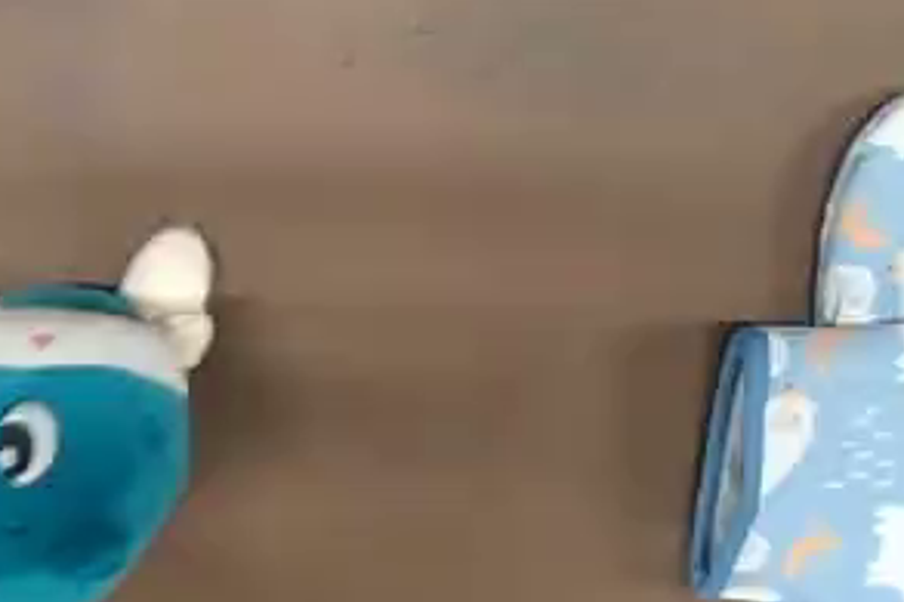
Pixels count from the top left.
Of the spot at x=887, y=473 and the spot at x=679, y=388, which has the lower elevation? It's the spot at x=679, y=388.
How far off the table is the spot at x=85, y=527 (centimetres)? Its height is 17.1 centimetres.
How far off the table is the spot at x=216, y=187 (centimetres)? Its height is 0.0 centimetres.
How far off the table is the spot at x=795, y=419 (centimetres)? It's 3.8 centimetres up.
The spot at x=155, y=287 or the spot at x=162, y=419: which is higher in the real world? The spot at x=162, y=419 is higher.
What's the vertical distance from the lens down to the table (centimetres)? The camera is at 51.4 centimetres.
